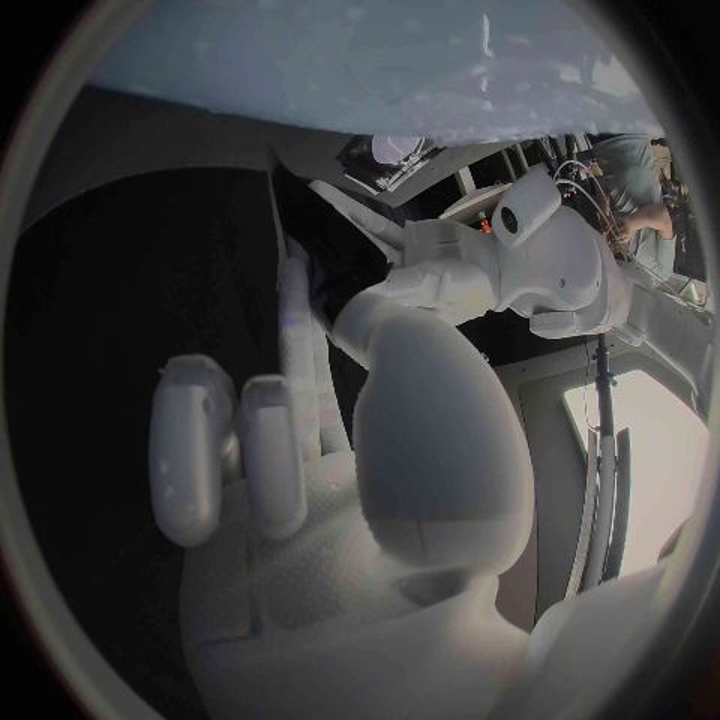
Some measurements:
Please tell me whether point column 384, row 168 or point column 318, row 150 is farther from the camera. point column 384, row 168
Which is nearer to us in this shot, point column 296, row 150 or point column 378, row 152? point column 296, row 150
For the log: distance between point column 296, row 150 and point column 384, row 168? approx. 156 mm
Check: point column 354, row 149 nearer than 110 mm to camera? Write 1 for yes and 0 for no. 0
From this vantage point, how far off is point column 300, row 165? approx. 234 mm
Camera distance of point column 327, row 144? approx. 213 mm
